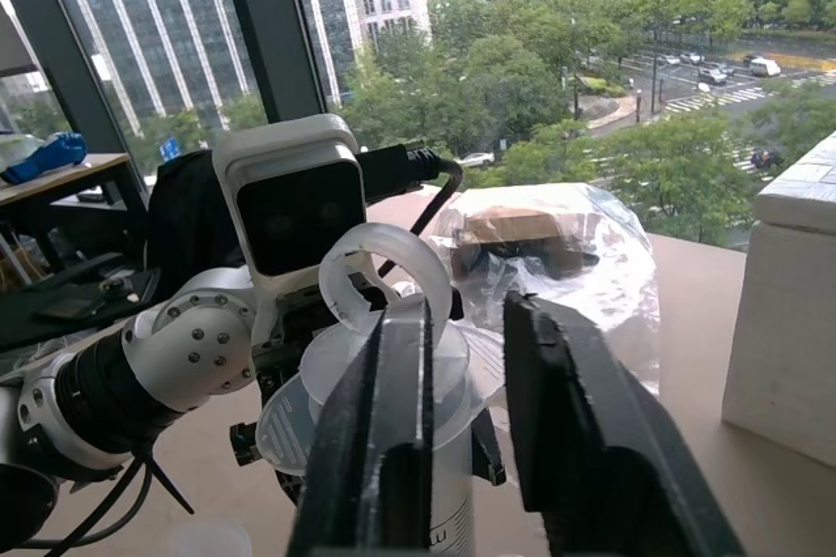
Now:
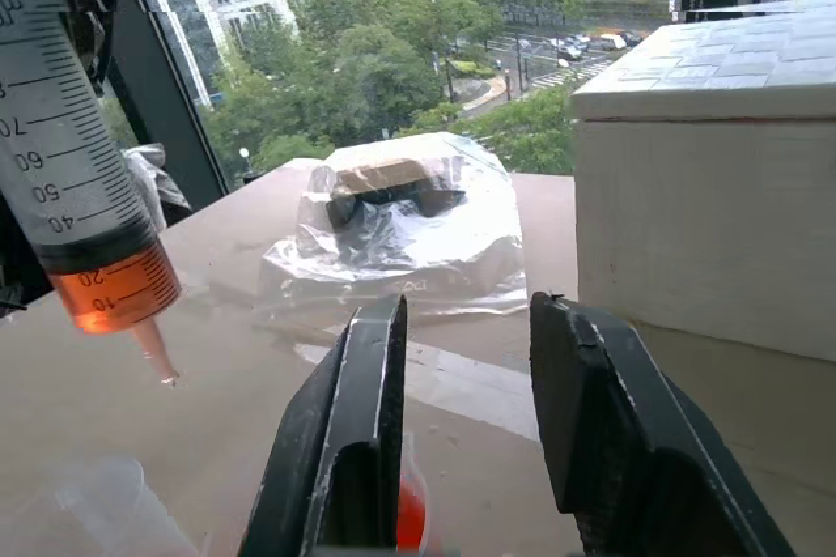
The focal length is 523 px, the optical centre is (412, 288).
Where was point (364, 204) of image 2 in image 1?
[489, 255]
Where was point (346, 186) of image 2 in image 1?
[473, 233]
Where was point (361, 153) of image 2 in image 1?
[493, 197]
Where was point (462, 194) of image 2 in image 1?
[596, 259]
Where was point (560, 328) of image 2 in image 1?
on the gripper
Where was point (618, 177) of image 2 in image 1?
[797, 297]
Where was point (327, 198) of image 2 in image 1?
[452, 243]
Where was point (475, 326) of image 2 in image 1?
hidden
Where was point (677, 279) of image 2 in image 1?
out of view
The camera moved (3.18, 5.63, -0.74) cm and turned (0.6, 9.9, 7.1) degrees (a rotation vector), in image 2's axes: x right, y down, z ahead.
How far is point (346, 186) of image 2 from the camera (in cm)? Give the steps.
In image 1: (473, 233)
Lens distortion: small
Without the rotation = (473, 233) rotated by (-0.6, -9.9, -7.1) degrees = (376, 237)
Parallax in y = 237 − 186 = 51 px
Pixels from centre = 237 − 288 = -51 px
Depth = (focal length × move down − pixels from centre × move ahead) / parallax = (523 × 5.63 − (-51) × (-0.74)) / 51 = (2944.49 − 37.74) / 51 = 2906.75 / 51 = 57.0 cm
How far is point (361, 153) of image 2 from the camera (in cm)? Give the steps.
In image 1: (493, 197)
Lens distortion: small
Without the rotation = (493, 197) rotated by (-0.6, -9.9, -7.1) degrees = (391, 200)
Parallax in y = 200 − 153 = 47 px
Pixels from centre = 200 − 288 = -88 px
Depth = (focal length × move down − pixels from centre × move ahead) / parallax = (523 × 5.63 − (-88) × (-0.74)) / 47 = (2944.49 − 65.12) / 47 = 2879.37 / 47 = 61.3 cm
